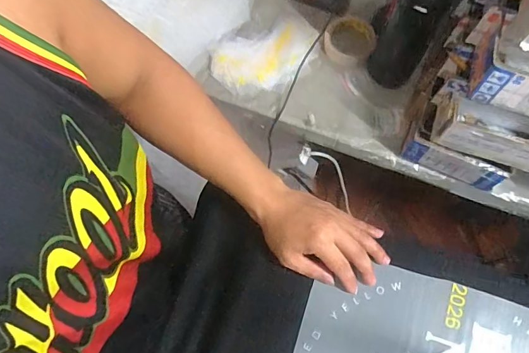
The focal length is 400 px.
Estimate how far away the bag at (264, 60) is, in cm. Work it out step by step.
Edges: (211, 77), (317, 32)
True span ~ 21.0 cm
Span in pixels = sqrt((317 - 211)**2 + (77 - 32)**2) = 115 px
Depth = focal length * true span / span in pixels = 400 * 21.0 / 115 = 73.0 cm
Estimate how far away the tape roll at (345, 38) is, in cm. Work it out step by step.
Edges: (322, 41), (375, 41)
True span ~ 10.0 cm
Span in pixels = 375 - 322 = 53 px
Depth = focal length * true span / span in pixels = 400 * 10.0 / 53 = 75.5 cm
